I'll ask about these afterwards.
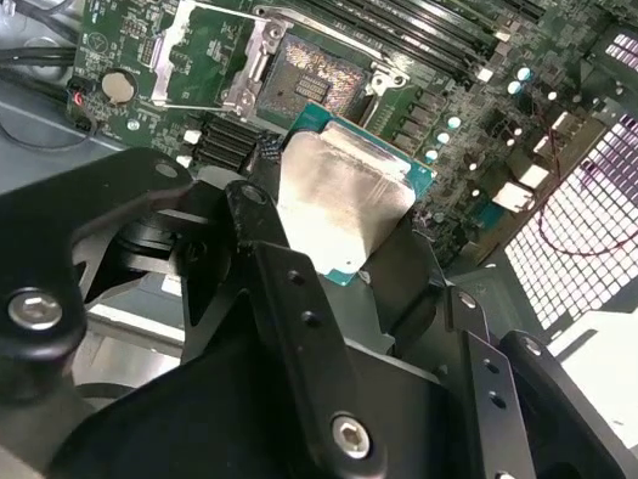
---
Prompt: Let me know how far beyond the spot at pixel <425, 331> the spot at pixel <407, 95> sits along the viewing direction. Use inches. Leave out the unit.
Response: 7.7

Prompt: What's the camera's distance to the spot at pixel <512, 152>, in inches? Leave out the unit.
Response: 13.1

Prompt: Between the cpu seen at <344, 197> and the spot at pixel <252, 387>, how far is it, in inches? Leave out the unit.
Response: 3.2

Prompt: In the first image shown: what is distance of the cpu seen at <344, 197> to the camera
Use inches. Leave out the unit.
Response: 5.6

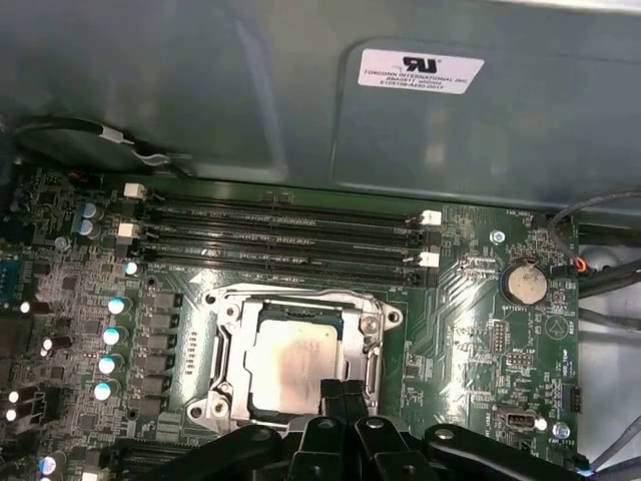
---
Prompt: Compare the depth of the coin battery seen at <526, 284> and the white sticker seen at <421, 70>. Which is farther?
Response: coin battery

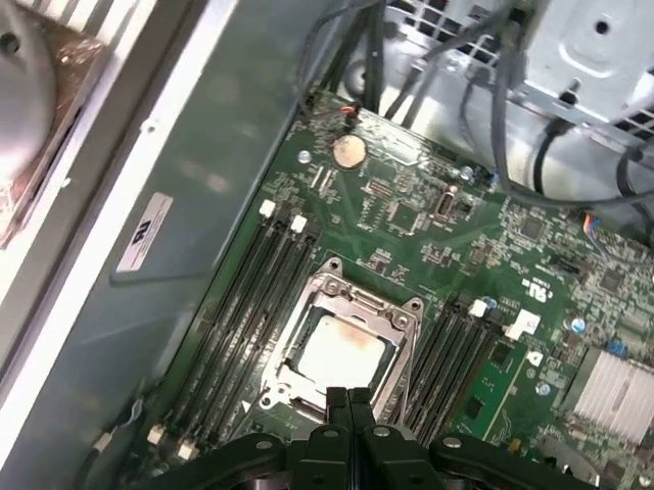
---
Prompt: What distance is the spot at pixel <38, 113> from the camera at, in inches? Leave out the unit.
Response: 10.3

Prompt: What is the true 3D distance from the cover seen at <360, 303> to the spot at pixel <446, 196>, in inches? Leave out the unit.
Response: 3.2

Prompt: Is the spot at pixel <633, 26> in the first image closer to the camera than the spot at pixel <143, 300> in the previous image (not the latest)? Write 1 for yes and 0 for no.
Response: 0

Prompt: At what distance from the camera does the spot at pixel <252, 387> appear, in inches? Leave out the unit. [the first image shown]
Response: 2.8

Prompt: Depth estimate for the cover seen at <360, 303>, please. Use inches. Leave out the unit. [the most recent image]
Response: 9.6

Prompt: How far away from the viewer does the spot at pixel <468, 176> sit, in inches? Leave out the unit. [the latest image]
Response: 9.9

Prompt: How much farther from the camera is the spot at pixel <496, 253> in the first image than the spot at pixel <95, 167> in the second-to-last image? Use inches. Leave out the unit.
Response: 5.2

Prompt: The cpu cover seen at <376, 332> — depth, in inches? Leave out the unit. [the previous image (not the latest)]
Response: 7.7

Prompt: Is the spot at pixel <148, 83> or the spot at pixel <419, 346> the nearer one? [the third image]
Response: spot at pixel <148, 83>

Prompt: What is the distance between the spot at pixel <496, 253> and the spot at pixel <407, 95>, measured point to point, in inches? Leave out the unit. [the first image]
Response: 5.0

